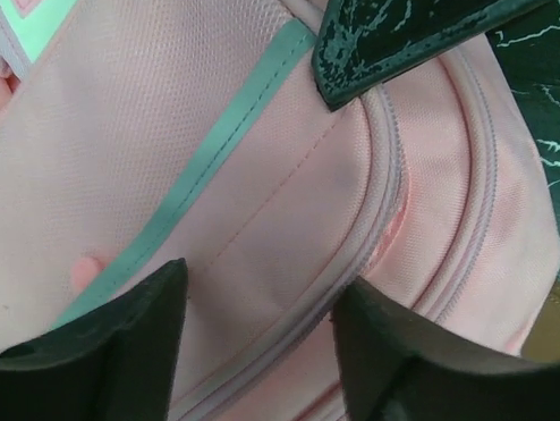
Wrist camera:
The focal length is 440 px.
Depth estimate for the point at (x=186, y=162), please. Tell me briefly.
Looks like 14.8 cm.
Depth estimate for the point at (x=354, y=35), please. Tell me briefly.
Looks like 10.7 cm.
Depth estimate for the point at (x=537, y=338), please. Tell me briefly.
Looks like 26.9 cm.
